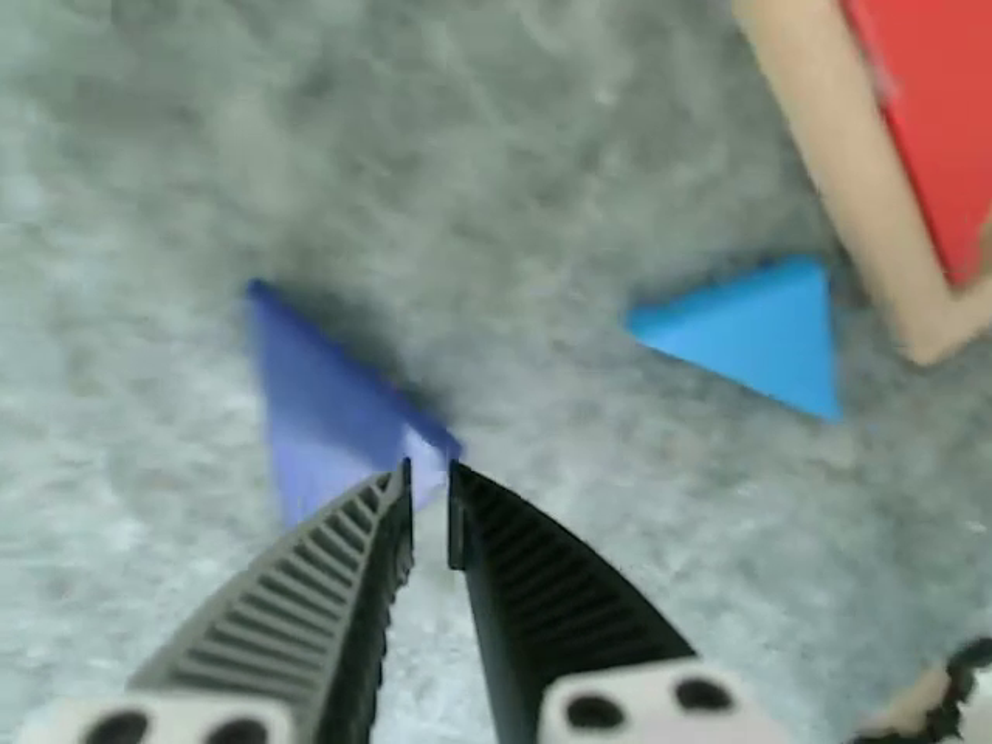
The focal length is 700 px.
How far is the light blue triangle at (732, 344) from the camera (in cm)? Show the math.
True size ≈ 3.5 cm
Edges: (658, 351), (833, 336)
Size in the image = √((833 − 658)² + (351 − 336)²) = 176 px
Distance from the camera = focal length × true size ÷ size in the image = 700 × 3.5 ÷ 176 = 13.9 cm
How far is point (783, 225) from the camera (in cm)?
14.0
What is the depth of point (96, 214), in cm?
12.8
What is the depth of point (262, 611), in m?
0.088
